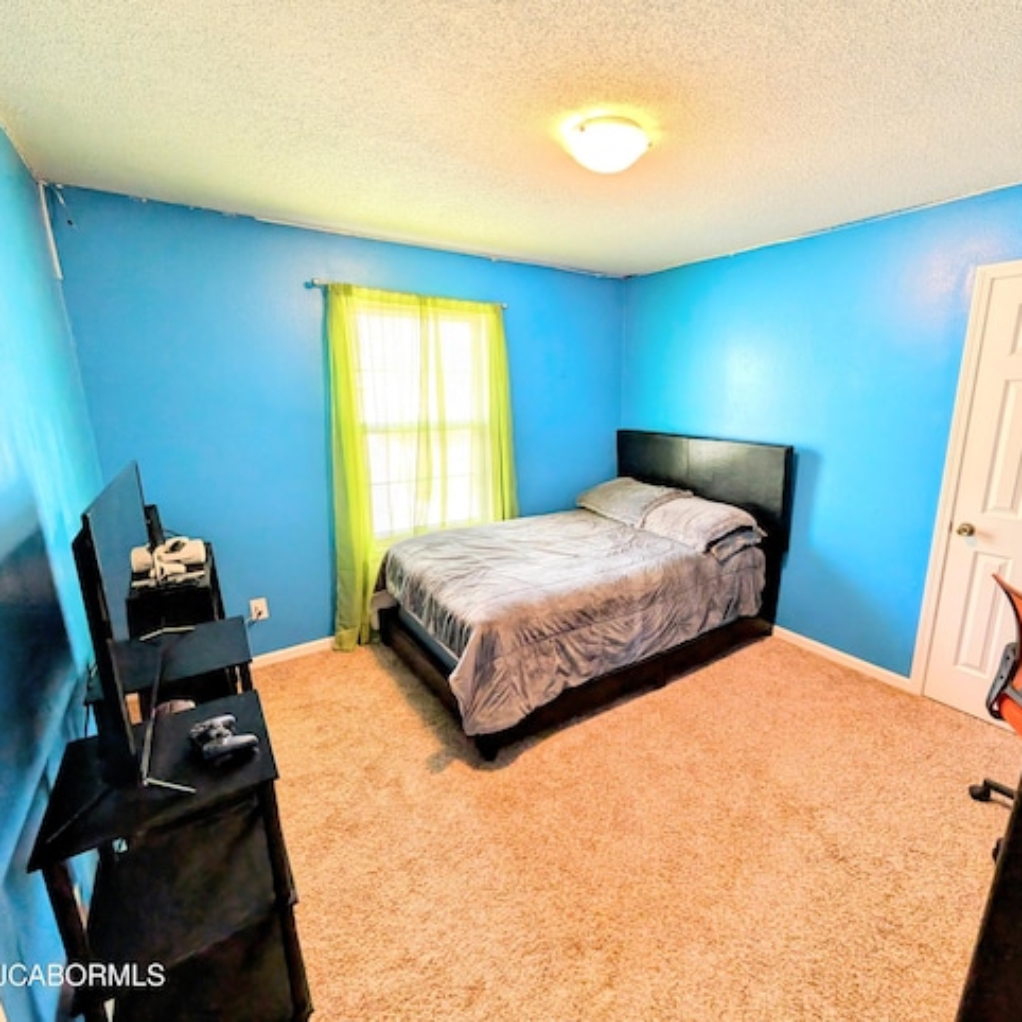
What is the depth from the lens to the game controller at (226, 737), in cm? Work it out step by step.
Edge pixels: (197, 751), (257, 735)
True size parallel to the image plane ≈ 14.3 cm
Size in pixels = √((257 − 197)² + (751 − 735)²) = 62 px
Focal length ≈ 520 px
Depth = focal length × true size / size in pixels = 520 × 14.3 / 62 = 119.9 cm
